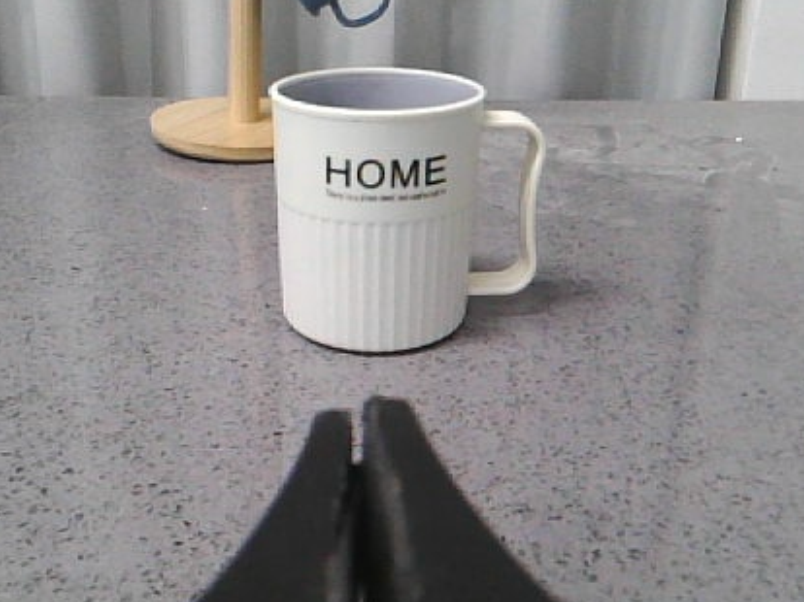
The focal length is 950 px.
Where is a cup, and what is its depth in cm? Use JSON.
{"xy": [377, 144], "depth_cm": 33.1}
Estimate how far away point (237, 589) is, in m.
0.075
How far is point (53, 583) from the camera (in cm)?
24.7
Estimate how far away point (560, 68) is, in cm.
80.1
